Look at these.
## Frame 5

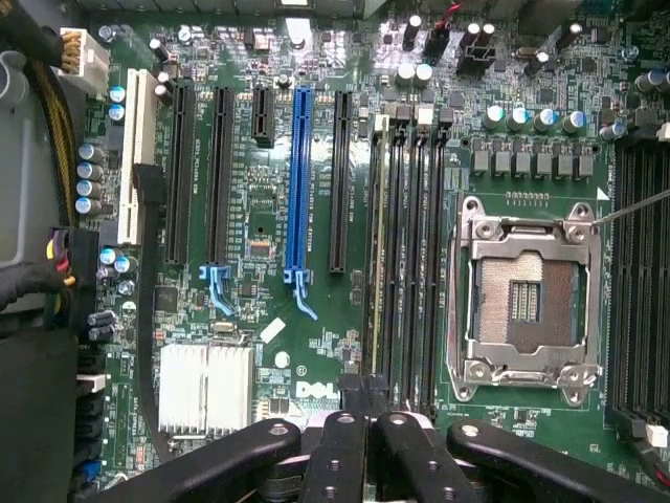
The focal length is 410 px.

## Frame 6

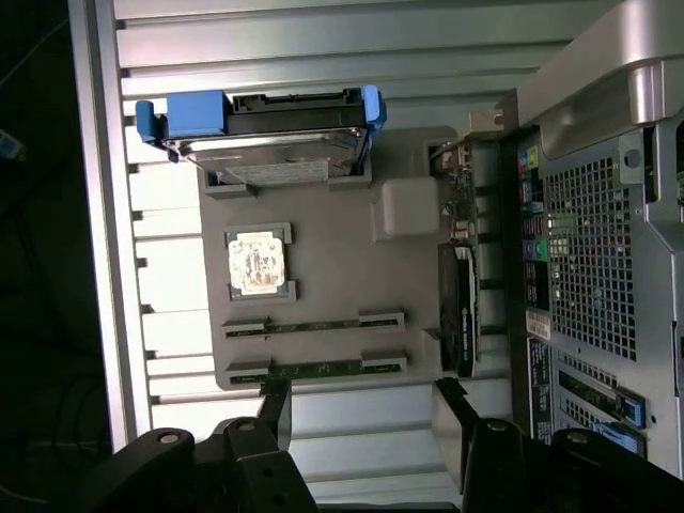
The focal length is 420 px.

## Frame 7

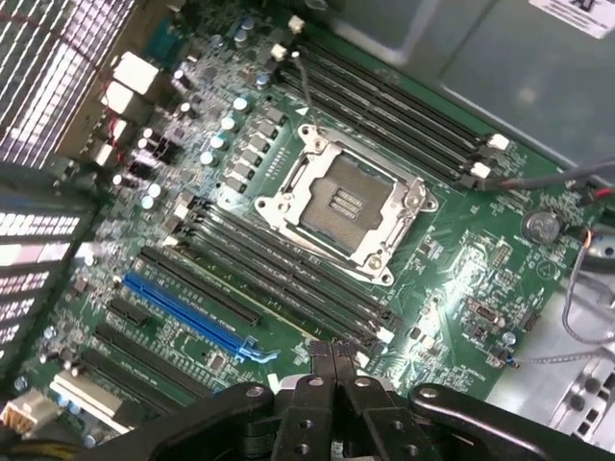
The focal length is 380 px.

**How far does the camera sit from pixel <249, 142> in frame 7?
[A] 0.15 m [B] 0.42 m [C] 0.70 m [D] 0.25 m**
[D]

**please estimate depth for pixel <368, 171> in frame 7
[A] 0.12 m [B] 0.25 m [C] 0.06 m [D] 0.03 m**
[B]

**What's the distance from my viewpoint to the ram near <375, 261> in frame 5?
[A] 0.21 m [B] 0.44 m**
[A]

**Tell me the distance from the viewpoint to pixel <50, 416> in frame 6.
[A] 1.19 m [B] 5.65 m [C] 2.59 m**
[A]

